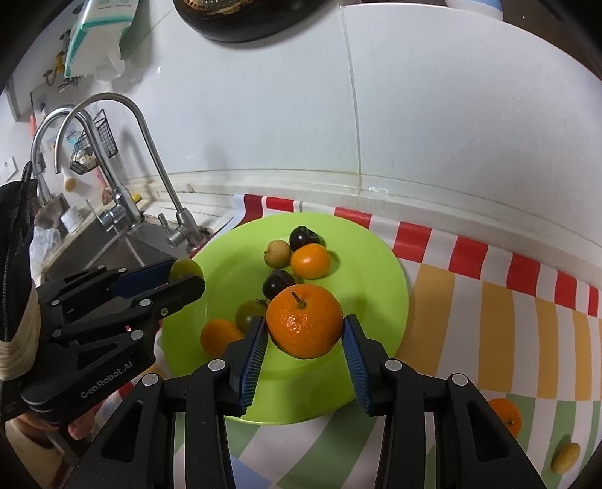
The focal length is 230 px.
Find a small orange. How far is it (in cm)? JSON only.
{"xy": [310, 262], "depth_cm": 19.9}
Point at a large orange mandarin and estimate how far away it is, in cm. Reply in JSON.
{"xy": [304, 318], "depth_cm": 10.6}
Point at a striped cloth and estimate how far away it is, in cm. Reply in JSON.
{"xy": [492, 315], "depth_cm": 15.3}
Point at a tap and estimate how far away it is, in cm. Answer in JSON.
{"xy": [187, 231], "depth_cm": 29.7}
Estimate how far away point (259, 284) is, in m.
0.219
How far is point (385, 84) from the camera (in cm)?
15.4
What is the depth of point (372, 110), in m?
0.178
